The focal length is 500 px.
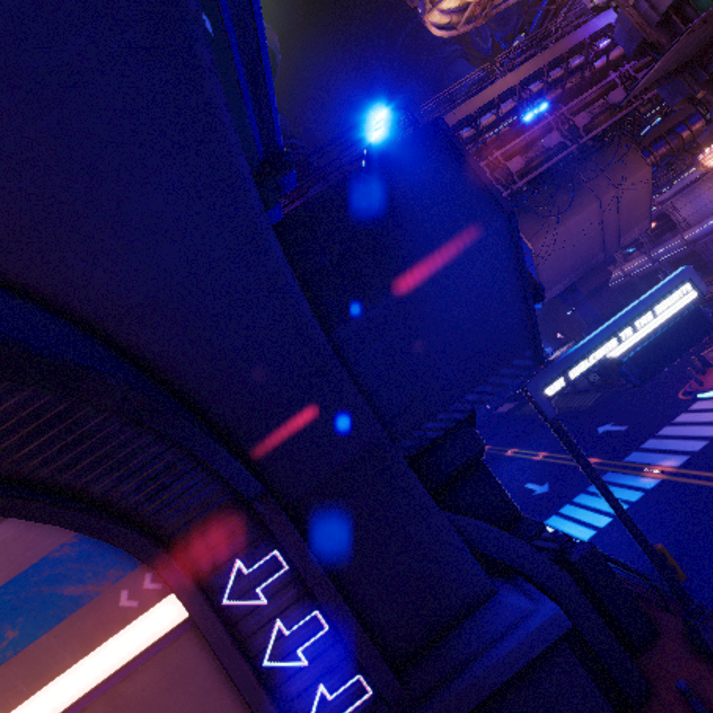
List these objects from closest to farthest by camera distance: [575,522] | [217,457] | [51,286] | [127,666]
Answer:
[51,286] < [217,457] < [127,666] < [575,522]

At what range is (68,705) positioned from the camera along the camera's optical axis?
32.9 ft

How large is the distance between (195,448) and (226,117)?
535cm

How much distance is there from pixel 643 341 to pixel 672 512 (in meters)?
8.84

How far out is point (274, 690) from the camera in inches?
378

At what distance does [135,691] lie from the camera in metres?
9.84

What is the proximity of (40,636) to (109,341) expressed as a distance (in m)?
6.75

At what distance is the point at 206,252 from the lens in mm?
6175

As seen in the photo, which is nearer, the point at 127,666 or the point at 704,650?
the point at 127,666

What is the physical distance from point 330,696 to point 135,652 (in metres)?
4.16

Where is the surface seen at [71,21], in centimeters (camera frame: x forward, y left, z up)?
(284, 162, 190)

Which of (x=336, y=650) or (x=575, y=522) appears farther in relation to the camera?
(x=575, y=522)

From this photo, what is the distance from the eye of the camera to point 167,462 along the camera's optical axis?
8.40m

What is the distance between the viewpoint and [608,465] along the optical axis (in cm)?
2448

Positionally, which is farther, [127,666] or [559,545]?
[559,545]

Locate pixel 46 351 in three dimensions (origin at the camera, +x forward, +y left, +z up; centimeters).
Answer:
(446, 278, 5)

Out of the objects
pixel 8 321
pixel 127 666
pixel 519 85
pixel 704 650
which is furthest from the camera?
pixel 519 85

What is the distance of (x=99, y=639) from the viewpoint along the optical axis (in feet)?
31.7

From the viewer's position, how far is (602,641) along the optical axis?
11507mm

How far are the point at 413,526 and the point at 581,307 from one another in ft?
104

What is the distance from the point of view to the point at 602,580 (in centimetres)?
1299

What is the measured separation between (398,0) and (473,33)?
16.4 meters

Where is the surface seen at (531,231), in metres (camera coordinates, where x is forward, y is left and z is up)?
(32.28, -11.15, 7.96)
